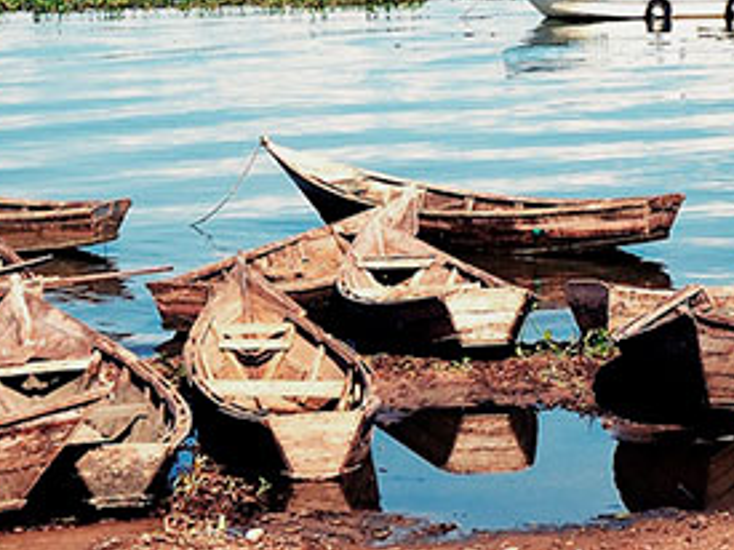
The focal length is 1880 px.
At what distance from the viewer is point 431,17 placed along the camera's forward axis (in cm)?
5981

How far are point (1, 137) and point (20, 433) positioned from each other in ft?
75.8

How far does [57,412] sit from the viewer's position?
588 inches

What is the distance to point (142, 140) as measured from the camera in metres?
36.9

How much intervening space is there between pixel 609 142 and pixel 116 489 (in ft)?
74.3

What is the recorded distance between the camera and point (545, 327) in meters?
23.2

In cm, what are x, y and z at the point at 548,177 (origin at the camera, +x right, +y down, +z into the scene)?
(321, -173, 3319)

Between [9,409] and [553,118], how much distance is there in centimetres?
2467

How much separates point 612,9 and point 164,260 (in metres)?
30.8

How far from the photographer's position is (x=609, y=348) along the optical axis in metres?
20.7

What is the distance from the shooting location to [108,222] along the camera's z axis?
91.0ft

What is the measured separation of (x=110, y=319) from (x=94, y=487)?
346 inches

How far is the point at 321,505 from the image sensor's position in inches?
635

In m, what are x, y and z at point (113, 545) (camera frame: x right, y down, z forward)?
(-1.98, 2.11, 14.77)

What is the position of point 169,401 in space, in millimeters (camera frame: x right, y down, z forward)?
(-1727, 1105, 16510)

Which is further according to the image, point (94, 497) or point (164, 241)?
point (164, 241)

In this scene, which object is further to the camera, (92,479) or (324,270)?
(324,270)

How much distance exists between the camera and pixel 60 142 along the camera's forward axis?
36692 mm

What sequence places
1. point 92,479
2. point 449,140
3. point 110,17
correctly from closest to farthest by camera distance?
point 92,479
point 449,140
point 110,17

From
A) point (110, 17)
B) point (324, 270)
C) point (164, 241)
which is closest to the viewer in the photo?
point (324, 270)

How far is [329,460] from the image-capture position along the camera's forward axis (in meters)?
16.3

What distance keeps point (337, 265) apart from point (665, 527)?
8.51 m
